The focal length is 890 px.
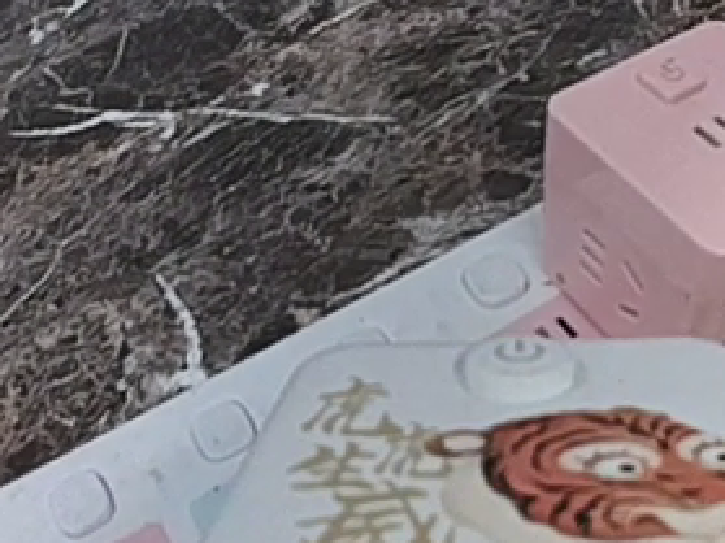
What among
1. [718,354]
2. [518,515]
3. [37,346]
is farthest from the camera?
[37,346]

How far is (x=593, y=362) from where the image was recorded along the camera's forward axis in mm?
98

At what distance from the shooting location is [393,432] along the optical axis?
87mm

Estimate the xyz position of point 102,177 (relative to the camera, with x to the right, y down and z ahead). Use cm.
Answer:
(-10.3, -3.5, 34.2)

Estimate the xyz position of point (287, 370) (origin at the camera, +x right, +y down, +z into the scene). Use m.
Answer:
(-0.020, 0.026, 0.236)

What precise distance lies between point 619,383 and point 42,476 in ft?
0.584

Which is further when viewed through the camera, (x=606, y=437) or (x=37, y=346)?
(x=37, y=346)

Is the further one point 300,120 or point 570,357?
point 300,120

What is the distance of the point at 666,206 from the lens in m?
0.172

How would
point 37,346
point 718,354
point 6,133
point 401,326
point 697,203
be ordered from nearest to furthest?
point 718,354 → point 697,203 → point 401,326 → point 37,346 → point 6,133

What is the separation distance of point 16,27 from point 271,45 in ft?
0.499

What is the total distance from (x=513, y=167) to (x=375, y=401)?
0.229 m

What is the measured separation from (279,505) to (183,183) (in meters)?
0.269

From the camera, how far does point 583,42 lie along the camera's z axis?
1.159 feet

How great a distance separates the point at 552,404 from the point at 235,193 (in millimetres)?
248

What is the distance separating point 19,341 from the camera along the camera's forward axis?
295 millimetres

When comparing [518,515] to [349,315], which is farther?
[349,315]

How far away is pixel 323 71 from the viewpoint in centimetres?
36.5

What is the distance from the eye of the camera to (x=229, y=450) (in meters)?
0.221

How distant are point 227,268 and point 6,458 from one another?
9.7 cm

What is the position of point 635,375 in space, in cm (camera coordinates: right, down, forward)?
(2.9, 1.2, 9.3)

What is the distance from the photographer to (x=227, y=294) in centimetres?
29.4

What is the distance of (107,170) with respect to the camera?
0.345m
